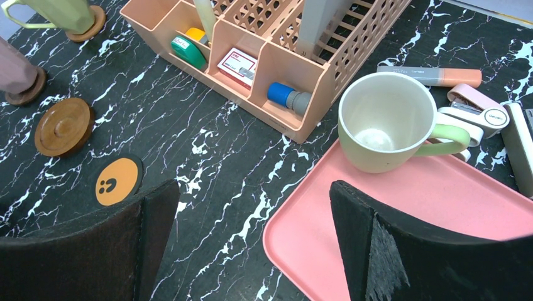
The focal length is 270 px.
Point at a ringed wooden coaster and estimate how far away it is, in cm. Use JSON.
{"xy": [63, 131], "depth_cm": 45.7}
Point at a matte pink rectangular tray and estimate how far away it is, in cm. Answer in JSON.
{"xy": [435, 188], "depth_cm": 30.2}
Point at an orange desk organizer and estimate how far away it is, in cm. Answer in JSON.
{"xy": [258, 23], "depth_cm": 43.5}
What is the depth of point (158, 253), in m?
0.121
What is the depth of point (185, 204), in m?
0.367
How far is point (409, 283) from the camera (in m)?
0.069
